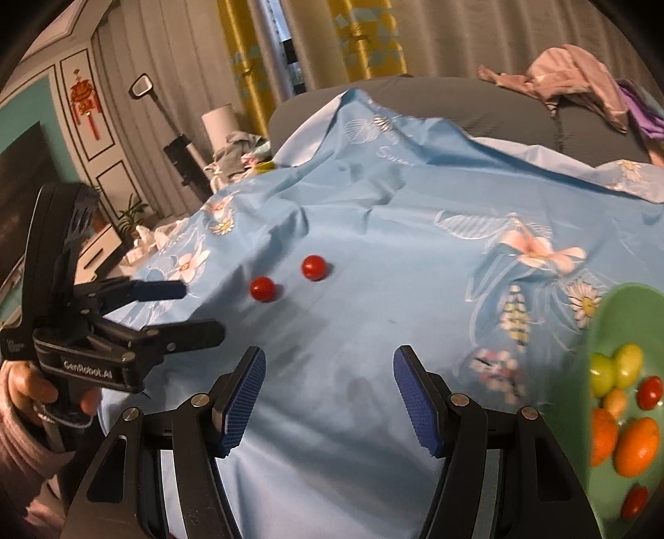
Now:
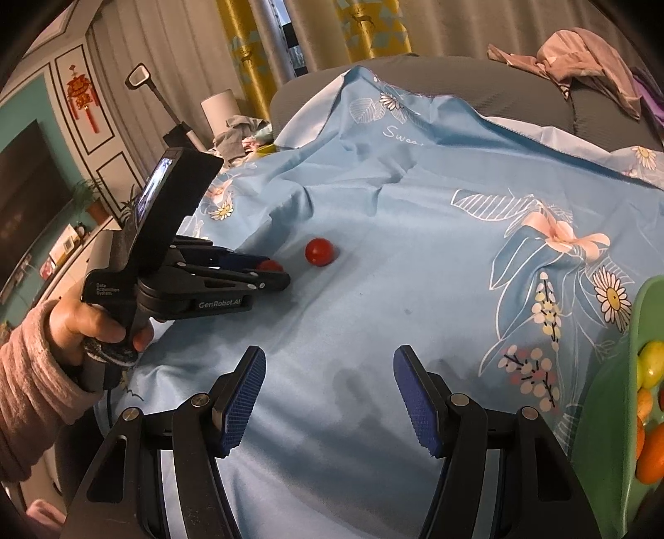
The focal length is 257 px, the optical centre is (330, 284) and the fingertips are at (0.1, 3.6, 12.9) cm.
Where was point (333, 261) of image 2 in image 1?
[326, 276]
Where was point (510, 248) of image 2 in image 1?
[486, 264]
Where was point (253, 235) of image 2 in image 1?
[253, 251]
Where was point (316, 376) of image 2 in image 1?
[312, 379]
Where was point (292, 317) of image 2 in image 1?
[289, 326]
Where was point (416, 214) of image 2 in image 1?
[404, 233]
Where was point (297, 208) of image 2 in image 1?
[294, 226]
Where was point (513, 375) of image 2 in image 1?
[482, 374]
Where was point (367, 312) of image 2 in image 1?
[357, 322]
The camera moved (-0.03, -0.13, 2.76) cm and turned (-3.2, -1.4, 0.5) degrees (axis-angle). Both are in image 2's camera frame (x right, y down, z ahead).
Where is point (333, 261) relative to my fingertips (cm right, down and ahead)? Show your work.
Match in image 1: (326, 276)
Lens distortion: small
With the camera's turn undone = (326, 276) rotated by (3.2, 1.4, -0.5) degrees = (332, 262)
Parallax in x = 332 − 333 = -1 px, too small to triangulate
Estimated depth ≈ 25.2 cm
Right of the camera = (x − centre x) × depth / focal length = (333 − 330) × 25.2 / 257 = 0.3 cm
Down from the camera = (y − centre y) × depth / focal length = (261 − 284) × 25.2 / 257 = -2.3 cm
From the fingertips = (right, down, depth) − fingertips = (0.3, -2.3, 25.2) − (0.1, 3.6, 12.9) = (0.2, -5.9, 12.3) cm
If I closed now, would that point be between the fingertips? no
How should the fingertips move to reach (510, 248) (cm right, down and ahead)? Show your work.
Match in image 1: (486, 264)
Lens distortion: too large to triangulate
Estimated depth ≈ 18.2 cm
Right of the camera ≈ 15.6 cm
Down from the camera ≈ -3.1 cm
From the fingertips = (right, down, depth) − fingertips = (15.6, -3.1, 18.2) − (0.1, 3.6, 12.9) = (15.5, -6.7, 5.3) cm
If I closed now, would that point be between the fingertips? no
